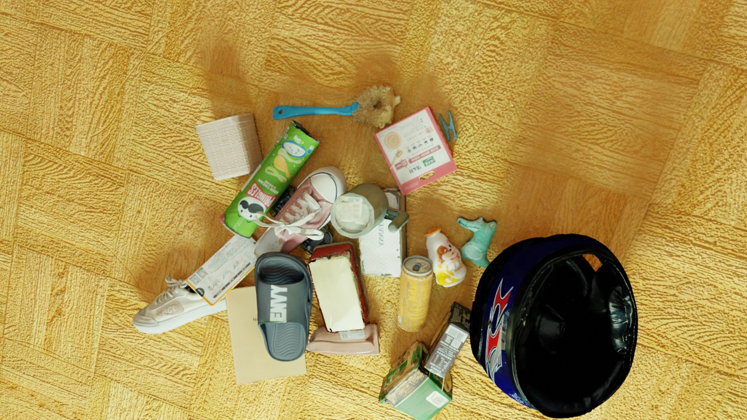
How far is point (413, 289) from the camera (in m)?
0.978
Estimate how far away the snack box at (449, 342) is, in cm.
100.6
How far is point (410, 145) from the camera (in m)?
0.962
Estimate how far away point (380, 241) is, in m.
0.993
